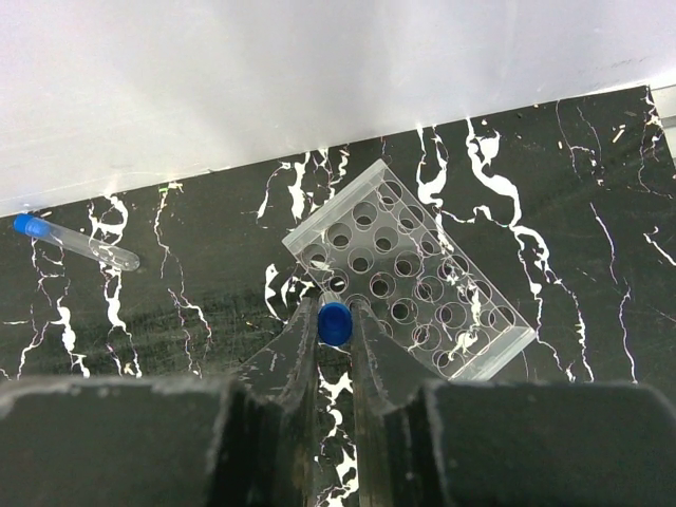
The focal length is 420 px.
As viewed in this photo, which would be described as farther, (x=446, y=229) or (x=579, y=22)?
(x=446, y=229)

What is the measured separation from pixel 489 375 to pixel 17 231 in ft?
1.044

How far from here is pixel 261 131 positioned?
9.28 inches

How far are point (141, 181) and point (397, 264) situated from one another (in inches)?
6.90

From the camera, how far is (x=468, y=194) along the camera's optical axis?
0.890 feet

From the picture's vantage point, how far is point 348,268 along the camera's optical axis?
0.264 meters

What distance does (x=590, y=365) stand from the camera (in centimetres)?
25.6

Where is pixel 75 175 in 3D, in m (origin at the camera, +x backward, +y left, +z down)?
(-0.240, 0.156, -0.048)

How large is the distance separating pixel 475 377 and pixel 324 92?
0.601ft

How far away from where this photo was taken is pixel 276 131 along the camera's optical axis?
0.786 feet

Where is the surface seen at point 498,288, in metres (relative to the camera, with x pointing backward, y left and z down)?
(-0.263, -0.099, 0.020)

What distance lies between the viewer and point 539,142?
10.81 inches

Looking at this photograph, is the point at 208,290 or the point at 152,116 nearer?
the point at 152,116

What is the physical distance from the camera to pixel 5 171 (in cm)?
21.8

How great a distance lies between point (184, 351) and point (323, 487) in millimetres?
121

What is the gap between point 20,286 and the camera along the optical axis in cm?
27.2

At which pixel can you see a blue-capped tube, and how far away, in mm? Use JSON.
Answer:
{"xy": [335, 322], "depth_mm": 138}
